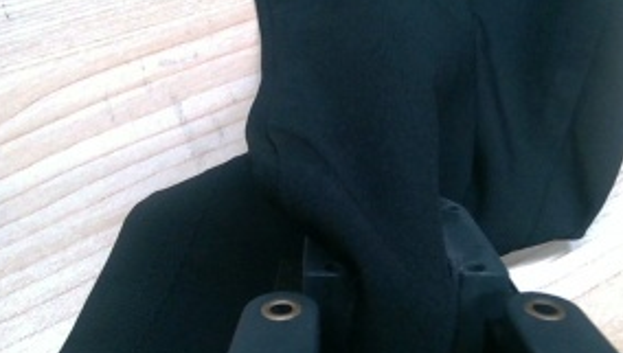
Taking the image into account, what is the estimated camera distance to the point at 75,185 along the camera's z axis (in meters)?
0.134

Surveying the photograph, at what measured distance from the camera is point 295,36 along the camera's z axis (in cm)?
15.6

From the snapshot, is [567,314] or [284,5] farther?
[284,5]

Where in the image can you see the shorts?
(395, 77)

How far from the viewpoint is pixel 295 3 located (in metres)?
0.170

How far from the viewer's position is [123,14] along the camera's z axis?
0.547 ft

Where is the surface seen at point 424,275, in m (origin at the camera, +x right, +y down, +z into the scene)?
(0.020, 0.017, 0.081)

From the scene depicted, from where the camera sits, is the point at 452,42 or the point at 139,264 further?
the point at 452,42

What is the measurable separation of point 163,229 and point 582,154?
10.7cm

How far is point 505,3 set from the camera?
174 millimetres

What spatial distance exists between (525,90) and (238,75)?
90 mm

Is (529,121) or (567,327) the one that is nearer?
(567,327)

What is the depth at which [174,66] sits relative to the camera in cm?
15.4

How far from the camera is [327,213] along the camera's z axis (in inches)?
3.67

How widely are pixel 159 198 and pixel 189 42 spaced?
6.5 centimetres

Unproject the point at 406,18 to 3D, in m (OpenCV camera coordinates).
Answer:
(0.032, -0.052, 0.161)

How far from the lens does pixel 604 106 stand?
13.7 centimetres

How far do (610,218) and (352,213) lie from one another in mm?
79
